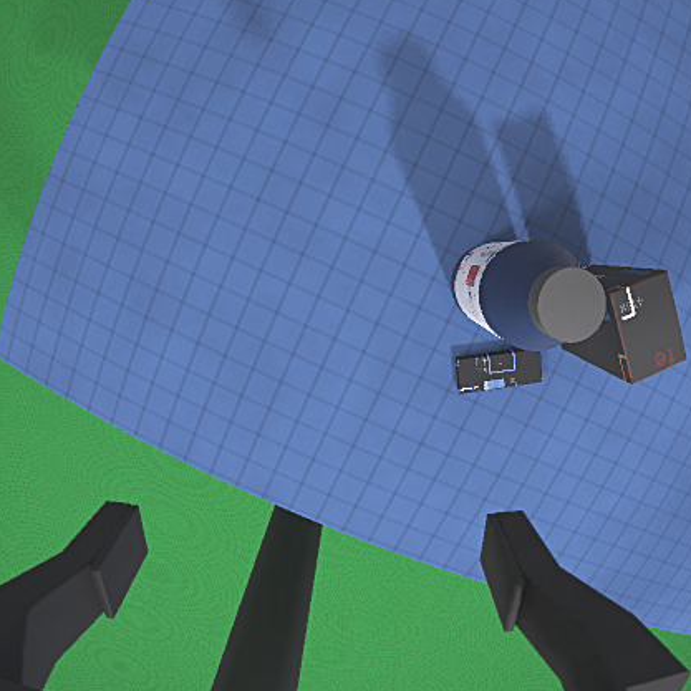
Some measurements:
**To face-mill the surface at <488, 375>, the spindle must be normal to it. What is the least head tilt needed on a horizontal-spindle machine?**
roughly 90 degrees

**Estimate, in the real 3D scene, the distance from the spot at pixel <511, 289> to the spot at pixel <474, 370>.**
roughly 4.8 in

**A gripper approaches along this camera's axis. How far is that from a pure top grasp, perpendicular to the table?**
roughly 10 degrees

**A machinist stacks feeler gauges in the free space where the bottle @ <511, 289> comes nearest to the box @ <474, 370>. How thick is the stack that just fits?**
roughly 0.7 in

